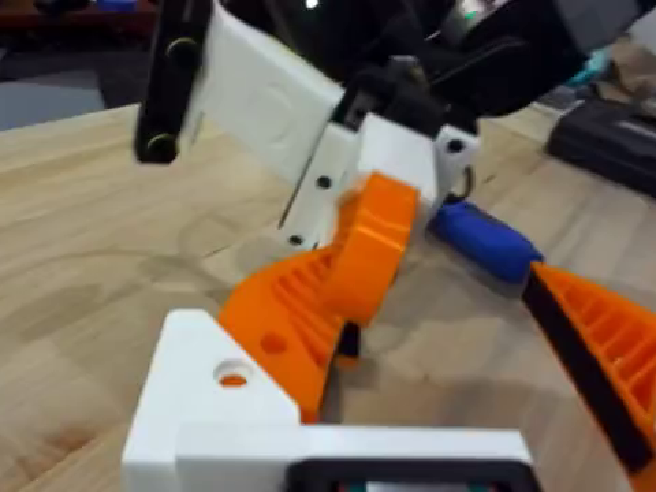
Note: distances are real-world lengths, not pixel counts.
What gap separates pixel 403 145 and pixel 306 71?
0.268ft

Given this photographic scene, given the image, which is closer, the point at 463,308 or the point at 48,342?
the point at 48,342

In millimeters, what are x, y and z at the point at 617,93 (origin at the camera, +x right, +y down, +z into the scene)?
(750, -397, 1351)

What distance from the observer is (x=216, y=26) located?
0.265m

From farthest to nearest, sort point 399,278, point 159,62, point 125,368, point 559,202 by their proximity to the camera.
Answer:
1. point 559,202
2. point 399,278
3. point 125,368
4. point 159,62

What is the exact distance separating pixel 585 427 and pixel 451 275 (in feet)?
0.541

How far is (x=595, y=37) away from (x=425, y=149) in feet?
0.386

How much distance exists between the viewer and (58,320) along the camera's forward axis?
341 mm

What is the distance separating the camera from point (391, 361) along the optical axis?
0.375 m

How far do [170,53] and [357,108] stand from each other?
11.3 centimetres

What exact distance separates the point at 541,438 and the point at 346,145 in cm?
25.0

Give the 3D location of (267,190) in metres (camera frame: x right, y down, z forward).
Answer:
(-0.066, -0.060, 0.537)

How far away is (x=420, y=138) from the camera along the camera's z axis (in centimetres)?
22.4

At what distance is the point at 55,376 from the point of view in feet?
1.006

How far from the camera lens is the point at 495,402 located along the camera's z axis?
1.195ft

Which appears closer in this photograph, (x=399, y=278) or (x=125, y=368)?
(x=125, y=368)

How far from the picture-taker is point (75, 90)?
136.8cm

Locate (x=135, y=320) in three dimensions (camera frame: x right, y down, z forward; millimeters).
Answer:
(-141, 55, 356)

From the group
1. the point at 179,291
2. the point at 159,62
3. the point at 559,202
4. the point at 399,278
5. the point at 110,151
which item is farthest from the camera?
the point at 559,202

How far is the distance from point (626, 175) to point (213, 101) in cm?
61.0

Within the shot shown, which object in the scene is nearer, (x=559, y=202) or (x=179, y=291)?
(x=179, y=291)

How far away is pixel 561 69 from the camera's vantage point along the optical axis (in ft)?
0.905

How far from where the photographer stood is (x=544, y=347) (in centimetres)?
42.2
